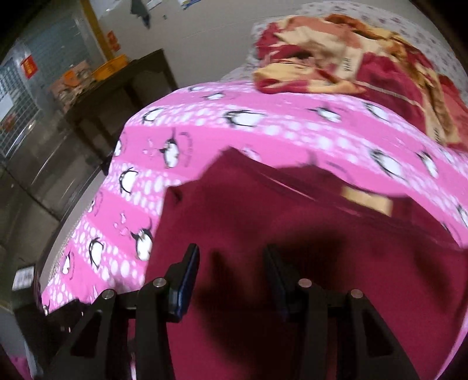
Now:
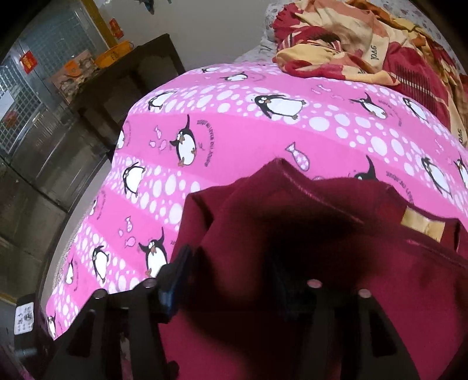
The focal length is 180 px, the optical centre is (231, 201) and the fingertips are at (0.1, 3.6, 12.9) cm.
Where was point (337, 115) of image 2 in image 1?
[291, 122]
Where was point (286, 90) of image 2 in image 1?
[253, 105]
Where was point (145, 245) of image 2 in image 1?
[136, 233]
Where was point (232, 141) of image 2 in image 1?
[205, 147]
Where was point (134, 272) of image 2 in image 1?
[125, 256]
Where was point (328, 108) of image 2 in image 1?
[284, 117]
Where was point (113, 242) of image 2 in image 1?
[108, 233]
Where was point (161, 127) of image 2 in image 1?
[152, 137]
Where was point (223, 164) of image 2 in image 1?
[198, 164]
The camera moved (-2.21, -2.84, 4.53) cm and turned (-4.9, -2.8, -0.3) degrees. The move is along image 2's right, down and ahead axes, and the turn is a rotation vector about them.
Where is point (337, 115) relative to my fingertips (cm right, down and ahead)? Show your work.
Same point in image 1: (291, 122)
Lens distortion: too large to triangulate
Depth by eye ≈ 14.2 cm
Right of the camera ≈ 10.7 cm
Down from the camera ≈ -8.7 cm
Offset = (right, down, depth) - fingertips = (10.7, -8.7, 14.2) - (0.1, 3.6, 12.9) = (10.6, -12.3, 1.3) cm
Is that point where the fingertips would close? no
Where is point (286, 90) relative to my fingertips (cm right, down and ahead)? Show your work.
Same point in image 1: (253, 105)
Lens distortion: too large to triangulate
Depth by eye ≈ 17.8 cm
Right of the camera ≈ 6.7 cm
Down from the camera ≈ -13.3 cm
Offset = (right, down, depth) - fingertips = (6.7, -13.3, 17.8) - (0.1, 3.6, 12.9) = (6.6, -16.9, 4.9) cm
Is that point where the fingertips would close? no
